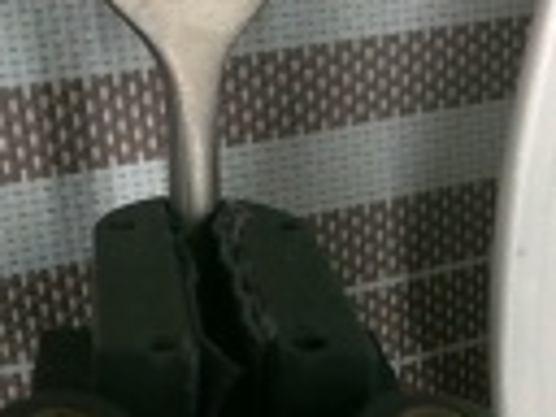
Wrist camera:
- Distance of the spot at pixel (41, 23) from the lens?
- About 4.2 in.
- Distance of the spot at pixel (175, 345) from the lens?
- About 3.0 in.
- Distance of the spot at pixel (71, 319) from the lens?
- About 4.6 in.
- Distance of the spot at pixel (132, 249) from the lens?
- About 3.4 in.
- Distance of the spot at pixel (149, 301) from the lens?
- About 3.1 in.
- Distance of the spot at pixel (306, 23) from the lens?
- About 4.9 in.
